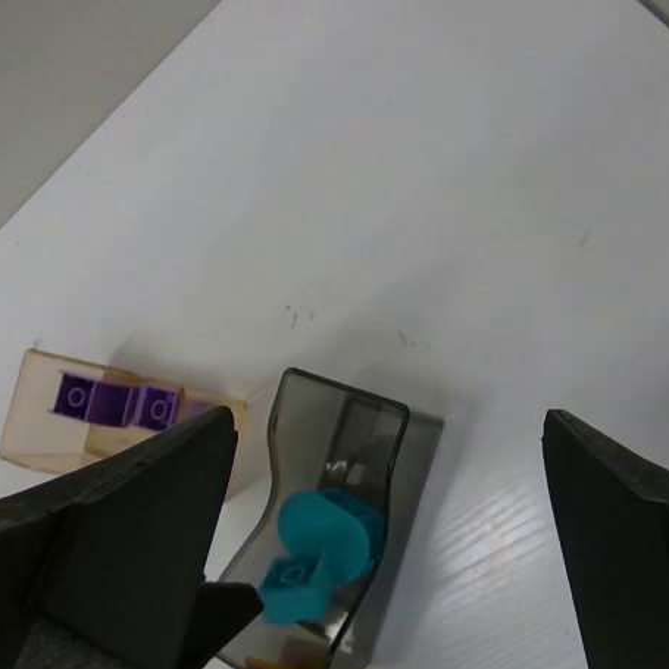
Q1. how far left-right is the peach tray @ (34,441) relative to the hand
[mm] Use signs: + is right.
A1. -271

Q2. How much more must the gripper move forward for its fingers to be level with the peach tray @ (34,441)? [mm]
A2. 135

